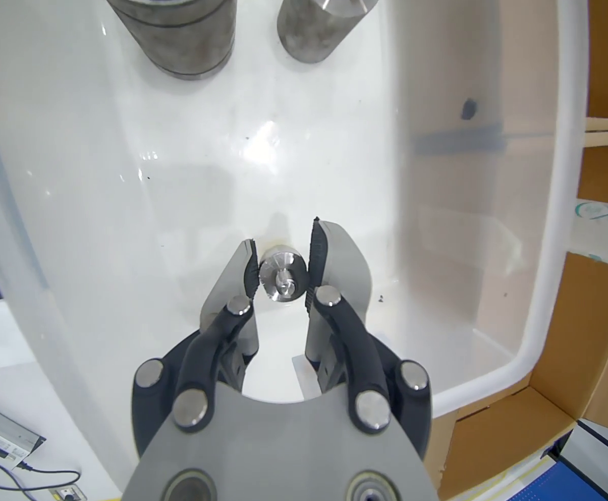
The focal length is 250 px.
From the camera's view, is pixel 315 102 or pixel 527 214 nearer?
pixel 527 214

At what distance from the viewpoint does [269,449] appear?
5.2cm

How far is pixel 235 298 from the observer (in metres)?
0.089

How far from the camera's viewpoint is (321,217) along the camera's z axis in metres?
0.174

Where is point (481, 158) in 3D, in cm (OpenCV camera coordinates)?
(8.8, -4.6, 11.9)

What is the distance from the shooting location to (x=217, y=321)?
0.082m

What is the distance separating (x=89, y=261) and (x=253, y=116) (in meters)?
0.133

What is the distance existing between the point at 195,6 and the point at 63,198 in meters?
0.126

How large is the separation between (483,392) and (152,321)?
201 millimetres

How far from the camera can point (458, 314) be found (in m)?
0.155

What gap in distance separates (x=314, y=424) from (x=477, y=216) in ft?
0.422

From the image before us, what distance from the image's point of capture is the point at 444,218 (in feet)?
0.493

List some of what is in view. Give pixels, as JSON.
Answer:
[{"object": "small metal pin", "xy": [281, 282]}]

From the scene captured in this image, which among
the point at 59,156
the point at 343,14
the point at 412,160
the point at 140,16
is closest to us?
the point at 140,16

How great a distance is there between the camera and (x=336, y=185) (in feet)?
0.555

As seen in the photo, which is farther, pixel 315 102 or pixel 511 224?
pixel 315 102

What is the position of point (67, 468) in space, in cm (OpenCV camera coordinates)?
(-65.8, 61.5, 59.1)

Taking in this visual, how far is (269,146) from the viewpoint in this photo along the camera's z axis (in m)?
0.149
